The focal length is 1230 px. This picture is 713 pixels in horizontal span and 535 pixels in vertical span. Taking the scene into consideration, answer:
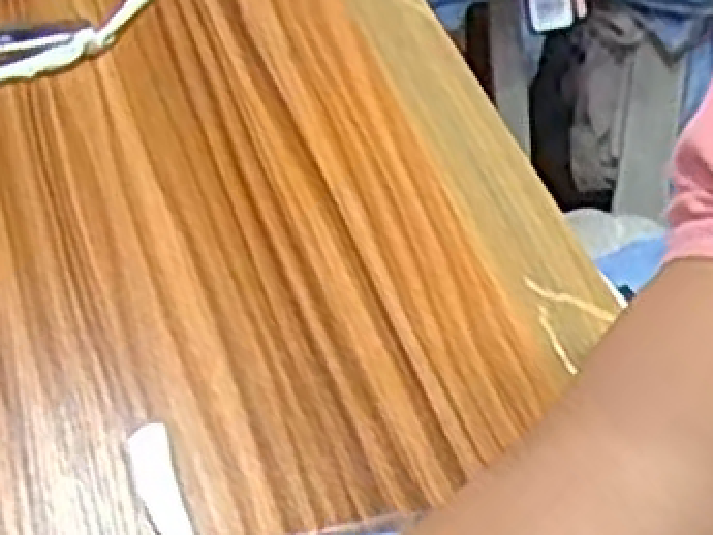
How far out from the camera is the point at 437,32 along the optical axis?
533mm

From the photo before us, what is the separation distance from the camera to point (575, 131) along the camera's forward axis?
3.889 ft

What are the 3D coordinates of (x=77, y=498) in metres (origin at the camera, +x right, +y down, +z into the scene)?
(-0.081, 0.067, 0.357)

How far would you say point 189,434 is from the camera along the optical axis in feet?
1.219

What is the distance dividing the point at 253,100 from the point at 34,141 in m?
0.088

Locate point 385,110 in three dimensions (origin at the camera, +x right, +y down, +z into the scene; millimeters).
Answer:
(12, -63, 495)

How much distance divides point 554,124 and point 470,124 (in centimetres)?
74.4

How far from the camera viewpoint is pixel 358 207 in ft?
1.484

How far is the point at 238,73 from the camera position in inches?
20.07

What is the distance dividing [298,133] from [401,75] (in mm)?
55

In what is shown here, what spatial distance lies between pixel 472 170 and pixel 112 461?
0.180 m

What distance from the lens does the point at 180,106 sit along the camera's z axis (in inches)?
19.38

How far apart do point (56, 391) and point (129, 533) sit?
0.059m

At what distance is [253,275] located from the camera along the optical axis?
427mm

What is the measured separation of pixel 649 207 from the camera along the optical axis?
1147mm

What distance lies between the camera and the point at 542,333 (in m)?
0.407

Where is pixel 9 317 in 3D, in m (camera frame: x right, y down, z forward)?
(-0.116, 0.016, 0.411)

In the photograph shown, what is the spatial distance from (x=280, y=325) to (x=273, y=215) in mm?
56
